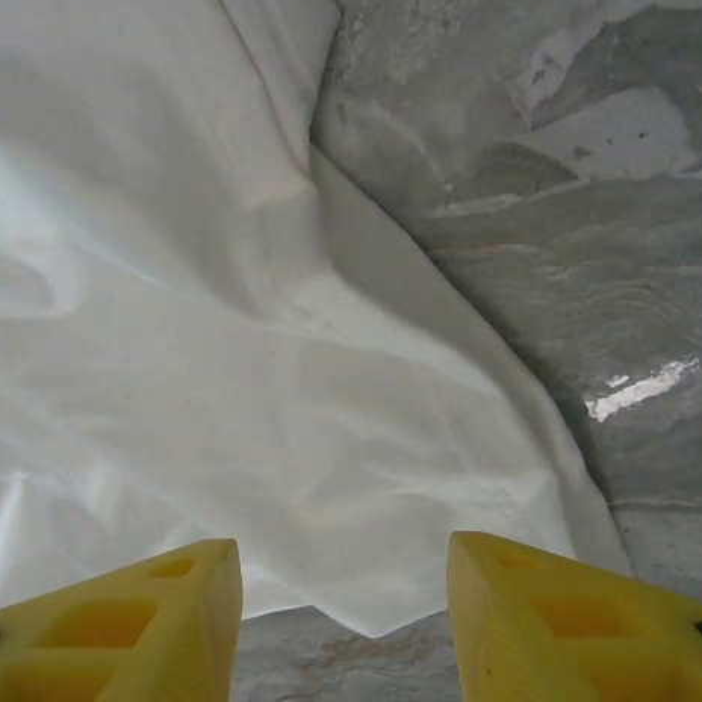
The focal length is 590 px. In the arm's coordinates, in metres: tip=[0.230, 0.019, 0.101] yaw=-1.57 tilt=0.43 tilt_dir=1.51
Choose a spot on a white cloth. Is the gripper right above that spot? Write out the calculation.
White cloth: pixel (145, 335)
Spot straight below the gripper: (464, 363)
Gap right in the picture ≈ -0.119 m
Gap up in the picture ≈ -0.015 m, ignoring height (the point only appears above the landing spot because of the viewpoint)
Picture right, in the arm's axes = (cos(yaw), sin(yaw)) = (cos(-1.57), sin(-1.57)) = (0.001, -1.000)
Picture up, in the arm's axes = (-sin(yaw), cos(yaw)) = (1.000, 0.001)
Move = gap right × picture right + gap up × picture up = -0.119 × (0.001, -1.000) + (-0.015) × (1.000, 0.001) = (-0.015, 0.119) m
Target = tip + move = (0.230, 0.019) + (-0.015, 0.119) = (0.215, 0.138) m
Distance to move = √((-0.015)² + 0.119²) = 0.120 m
Lined up (within 0.02 m)? 0.120 ≥ 0.02, so no
